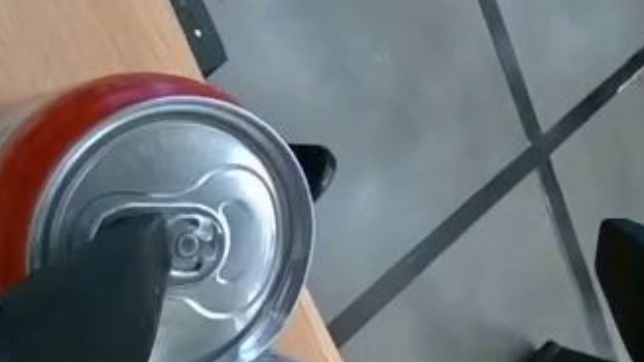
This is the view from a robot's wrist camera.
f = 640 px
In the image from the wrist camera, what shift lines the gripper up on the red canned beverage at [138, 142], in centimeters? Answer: 4.6 left; 1.4 up
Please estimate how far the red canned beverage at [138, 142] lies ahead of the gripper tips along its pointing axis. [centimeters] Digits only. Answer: 0.9
